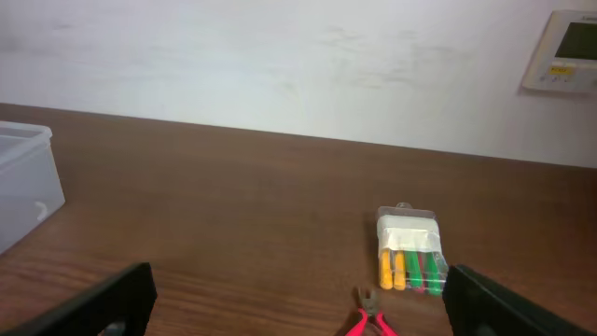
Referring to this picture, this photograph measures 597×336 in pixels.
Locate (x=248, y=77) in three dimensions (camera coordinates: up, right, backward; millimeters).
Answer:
(175, -93, -595)

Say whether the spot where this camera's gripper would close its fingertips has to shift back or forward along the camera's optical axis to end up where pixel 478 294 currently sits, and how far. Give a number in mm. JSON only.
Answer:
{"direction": "back", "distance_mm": 18}

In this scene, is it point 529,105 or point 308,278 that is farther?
point 529,105

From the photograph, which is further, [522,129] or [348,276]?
[522,129]

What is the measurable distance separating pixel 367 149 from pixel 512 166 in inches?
11.03

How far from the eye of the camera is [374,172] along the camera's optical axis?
0.520 m

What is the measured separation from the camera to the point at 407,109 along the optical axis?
23.31 inches

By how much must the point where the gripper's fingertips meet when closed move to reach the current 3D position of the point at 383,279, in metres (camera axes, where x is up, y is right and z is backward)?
(-0.079, 0.089, -0.209)

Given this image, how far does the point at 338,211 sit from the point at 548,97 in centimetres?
46.7

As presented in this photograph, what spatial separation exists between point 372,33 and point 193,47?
1.101 feet

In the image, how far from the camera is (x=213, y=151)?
0.543 meters

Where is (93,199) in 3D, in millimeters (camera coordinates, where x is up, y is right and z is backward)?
(-43, -267, -397)

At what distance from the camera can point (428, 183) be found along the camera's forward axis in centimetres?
49.8

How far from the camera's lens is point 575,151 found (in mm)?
591

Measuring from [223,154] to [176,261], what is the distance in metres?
0.251

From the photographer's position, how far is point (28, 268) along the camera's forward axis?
29.5 centimetres

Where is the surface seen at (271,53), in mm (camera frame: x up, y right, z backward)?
(214, -45, -571)

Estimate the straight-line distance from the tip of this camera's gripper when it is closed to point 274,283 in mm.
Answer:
222

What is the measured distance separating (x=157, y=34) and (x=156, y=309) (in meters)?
0.508

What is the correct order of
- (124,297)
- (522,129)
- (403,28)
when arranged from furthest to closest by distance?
(522,129)
(403,28)
(124,297)

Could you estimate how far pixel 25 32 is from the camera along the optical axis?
59.7 centimetres

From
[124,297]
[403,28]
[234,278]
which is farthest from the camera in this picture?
[403,28]

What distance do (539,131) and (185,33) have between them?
0.705m

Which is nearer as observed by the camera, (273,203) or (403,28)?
(273,203)

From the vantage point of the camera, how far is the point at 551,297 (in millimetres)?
309

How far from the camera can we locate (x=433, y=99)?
1.891ft

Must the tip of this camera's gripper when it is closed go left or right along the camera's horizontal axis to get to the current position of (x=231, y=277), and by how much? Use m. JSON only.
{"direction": "left", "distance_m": 0.064}
